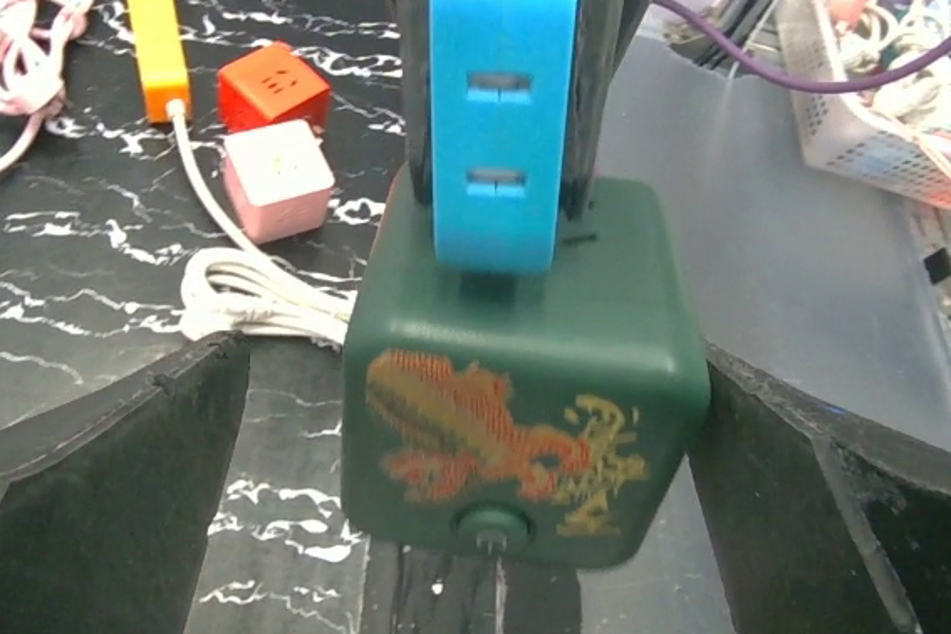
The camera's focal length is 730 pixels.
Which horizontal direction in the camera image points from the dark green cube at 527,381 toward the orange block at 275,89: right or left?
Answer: left
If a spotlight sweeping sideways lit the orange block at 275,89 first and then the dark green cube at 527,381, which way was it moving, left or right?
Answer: right
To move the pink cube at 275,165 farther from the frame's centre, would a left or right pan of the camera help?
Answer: right
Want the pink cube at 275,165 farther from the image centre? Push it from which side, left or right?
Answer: right
